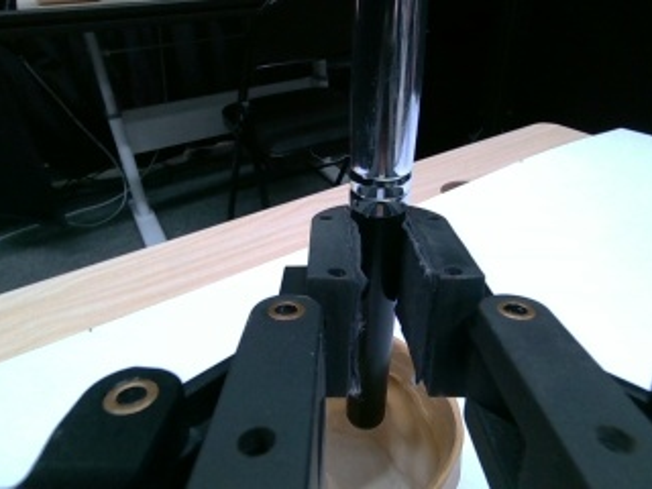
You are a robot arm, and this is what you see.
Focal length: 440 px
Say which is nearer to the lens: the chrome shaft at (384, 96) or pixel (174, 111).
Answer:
chrome shaft at (384, 96)
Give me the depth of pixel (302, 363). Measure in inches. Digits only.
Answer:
2.4
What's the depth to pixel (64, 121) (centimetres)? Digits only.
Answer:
155.1
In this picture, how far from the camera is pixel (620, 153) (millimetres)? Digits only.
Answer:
459
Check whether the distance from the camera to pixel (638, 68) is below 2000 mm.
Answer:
Yes
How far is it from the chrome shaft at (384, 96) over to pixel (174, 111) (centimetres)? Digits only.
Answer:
156.8
